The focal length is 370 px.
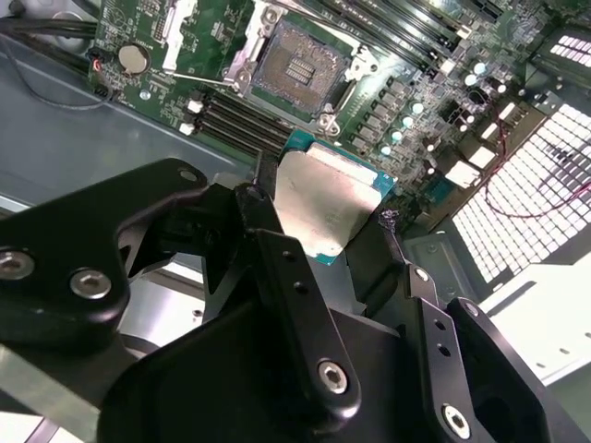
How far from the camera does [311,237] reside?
15.3 cm

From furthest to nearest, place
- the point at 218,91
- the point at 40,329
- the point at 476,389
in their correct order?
the point at 218,91, the point at 476,389, the point at 40,329

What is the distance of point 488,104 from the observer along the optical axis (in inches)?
10.97

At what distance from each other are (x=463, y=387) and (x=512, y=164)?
9.38 inches

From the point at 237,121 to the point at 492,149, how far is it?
20.1 centimetres

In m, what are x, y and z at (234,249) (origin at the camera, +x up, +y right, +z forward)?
(-0.008, -0.017, 0.101)

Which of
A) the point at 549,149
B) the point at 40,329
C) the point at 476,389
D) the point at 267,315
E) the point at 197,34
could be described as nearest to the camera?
the point at 40,329

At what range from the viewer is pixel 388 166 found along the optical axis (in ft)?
1.043

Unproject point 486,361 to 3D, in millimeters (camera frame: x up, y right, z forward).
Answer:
(-38, 52, 98)

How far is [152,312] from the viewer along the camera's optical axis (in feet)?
1.258

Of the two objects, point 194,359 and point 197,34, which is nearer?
point 194,359

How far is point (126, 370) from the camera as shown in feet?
0.197

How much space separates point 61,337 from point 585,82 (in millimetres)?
293

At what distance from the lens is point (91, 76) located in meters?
0.280

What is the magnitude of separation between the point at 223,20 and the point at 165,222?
21.1 cm

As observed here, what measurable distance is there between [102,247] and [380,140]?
0.881ft

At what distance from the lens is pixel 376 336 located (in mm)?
88

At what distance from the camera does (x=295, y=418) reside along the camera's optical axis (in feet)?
0.198

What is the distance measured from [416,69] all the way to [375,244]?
0.616 feet

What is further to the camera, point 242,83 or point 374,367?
point 242,83

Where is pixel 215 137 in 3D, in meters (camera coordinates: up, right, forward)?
(0.069, -0.065, 0.304)

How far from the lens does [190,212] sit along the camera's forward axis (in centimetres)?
10.0

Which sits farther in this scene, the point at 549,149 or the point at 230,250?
the point at 549,149
